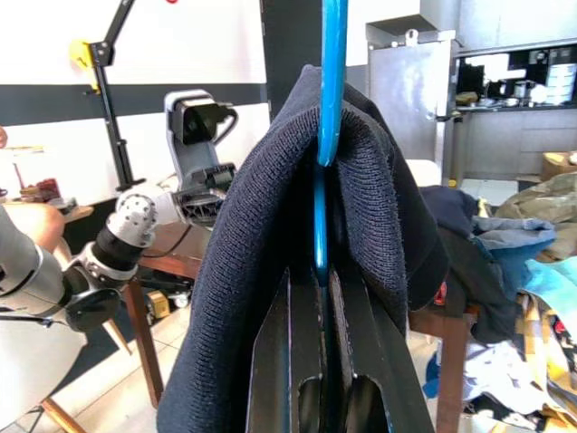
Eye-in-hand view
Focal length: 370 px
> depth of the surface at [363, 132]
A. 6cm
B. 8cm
B.
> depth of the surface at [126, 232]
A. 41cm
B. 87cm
A.
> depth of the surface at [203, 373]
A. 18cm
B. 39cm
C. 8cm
C.
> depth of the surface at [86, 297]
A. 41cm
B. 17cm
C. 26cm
A.
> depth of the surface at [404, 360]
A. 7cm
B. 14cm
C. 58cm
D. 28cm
A.
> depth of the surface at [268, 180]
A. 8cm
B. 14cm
A.
